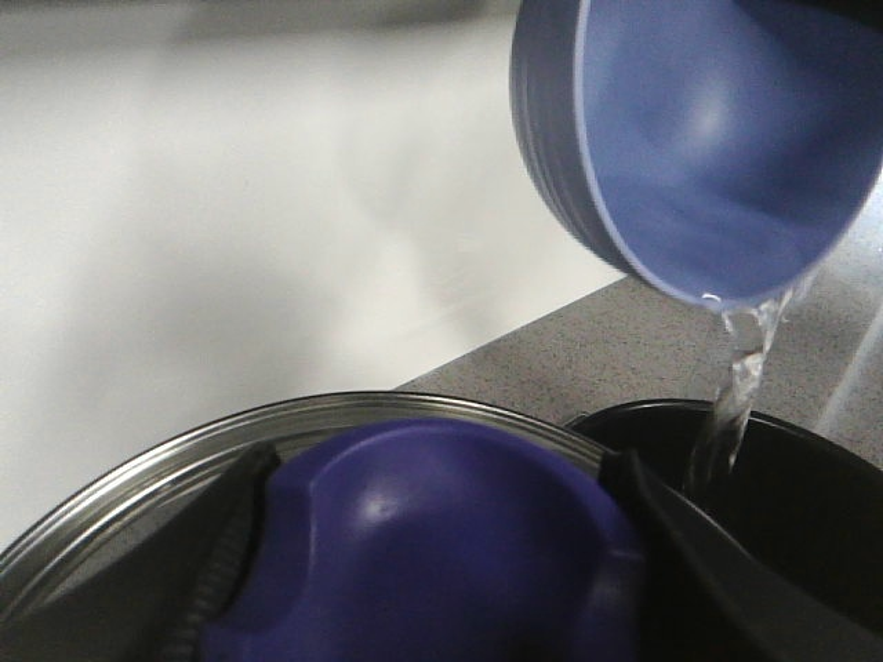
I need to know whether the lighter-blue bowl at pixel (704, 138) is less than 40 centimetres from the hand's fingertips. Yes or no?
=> Yes
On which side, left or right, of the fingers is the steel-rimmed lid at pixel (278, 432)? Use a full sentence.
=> Measured against the claw, the steel-rimmed lid at pixel (278, 432) lies left.
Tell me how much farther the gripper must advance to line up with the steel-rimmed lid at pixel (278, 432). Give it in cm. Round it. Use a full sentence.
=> The remaining forward travel before the fingers are even with the steel-rimmed lid at pixel (278, 432) is 5 centimetres.
